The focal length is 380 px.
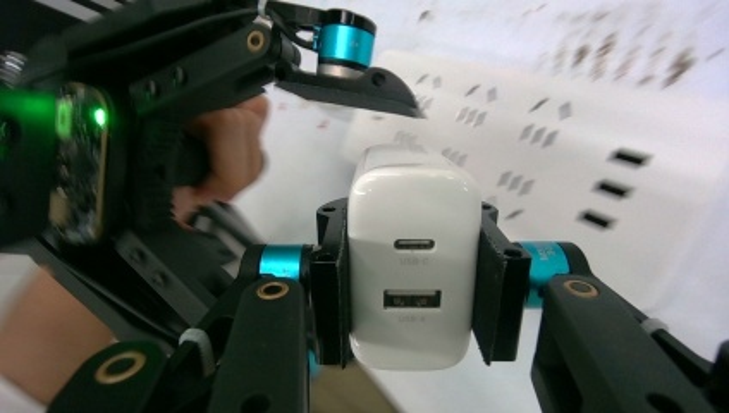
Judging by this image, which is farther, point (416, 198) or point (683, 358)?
point (416, 198)

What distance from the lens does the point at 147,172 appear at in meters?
0.131

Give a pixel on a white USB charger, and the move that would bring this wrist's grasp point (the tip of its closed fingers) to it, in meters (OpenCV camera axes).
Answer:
[413,214], offset (0.003, -0.005, -0.026)

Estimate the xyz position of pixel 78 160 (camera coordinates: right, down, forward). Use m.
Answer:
(-0.095, -0.015, 0.123)

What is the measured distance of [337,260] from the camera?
3.10 inches

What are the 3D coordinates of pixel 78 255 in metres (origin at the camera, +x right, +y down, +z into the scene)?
(-0.102, 0.018, 0.132)

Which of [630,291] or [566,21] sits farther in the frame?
[566,21]

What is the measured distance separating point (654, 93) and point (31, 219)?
0.234 m

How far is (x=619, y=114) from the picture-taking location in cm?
15.6

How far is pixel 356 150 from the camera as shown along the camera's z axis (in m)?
0.276

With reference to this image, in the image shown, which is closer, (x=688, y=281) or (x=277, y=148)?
(x=688, y=281)

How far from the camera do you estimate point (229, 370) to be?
0.052 metres

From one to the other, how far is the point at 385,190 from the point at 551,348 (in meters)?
0.046

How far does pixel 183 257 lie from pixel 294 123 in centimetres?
29.5

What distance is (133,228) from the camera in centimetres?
13.0

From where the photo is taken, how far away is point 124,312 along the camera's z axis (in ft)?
0.424

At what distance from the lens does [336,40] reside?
0.140 metres

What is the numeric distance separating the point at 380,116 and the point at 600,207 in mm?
154
